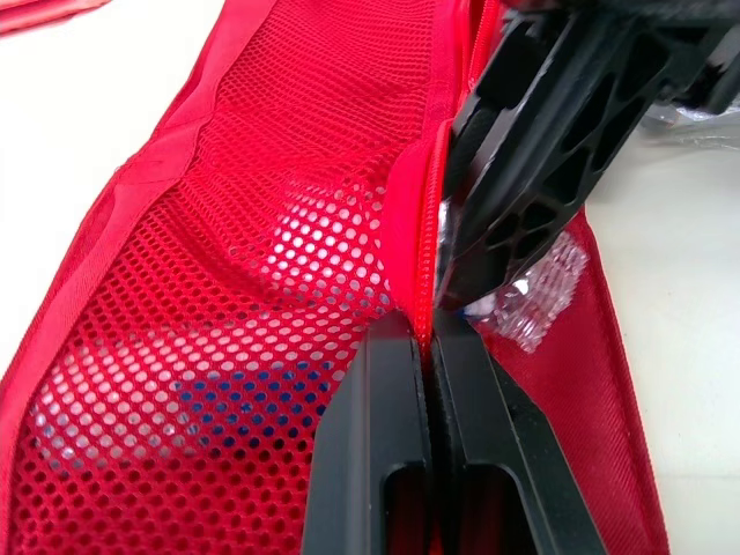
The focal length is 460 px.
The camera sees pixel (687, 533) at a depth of 106 mm.
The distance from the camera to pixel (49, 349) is 123 mm.
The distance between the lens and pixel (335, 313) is 114 mm.
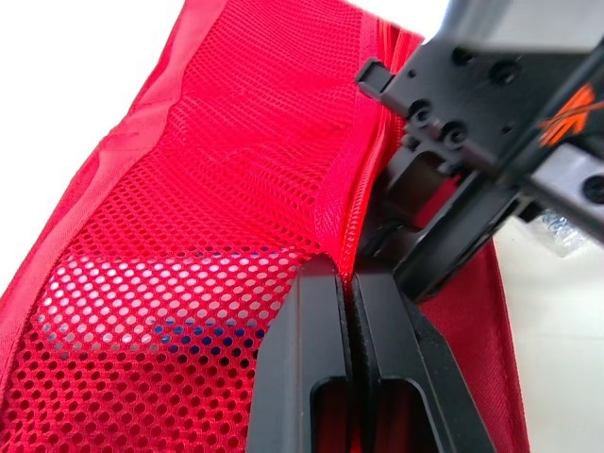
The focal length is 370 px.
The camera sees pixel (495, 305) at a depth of 131 mm.
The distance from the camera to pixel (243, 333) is 102 mm.
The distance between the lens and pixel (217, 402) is 94 mm.
